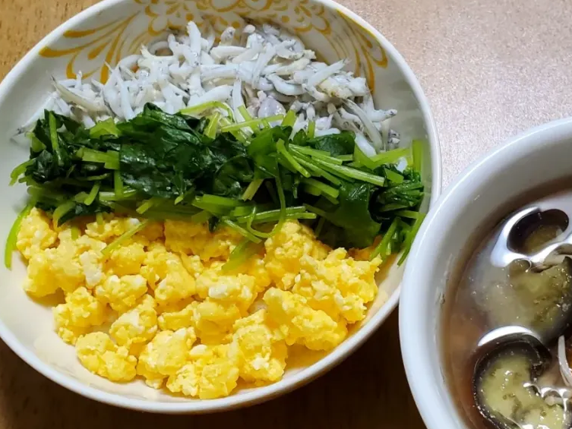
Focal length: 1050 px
Which of the white ceramic bowl located at 92,55 and the rim of bowl located at 190,404 is at the greater distance from the camera? -> The white ceramic bowl
How far away does the eggplant slice located at 522,398 sit from the point where this was shot? -> 29.2 centimeters
Checking: how far is the scrambled egg located at 194,300 from my camera right now? -> 36.2 centimeters
Straight-line distance, the white ceramic bowl located at 92,55 to the green leafy vegetable located at 225,175? -> 8.0 centimeters
Give me the depth of the green leafy vegetable located at 225,175. -> 36.0 centimeters
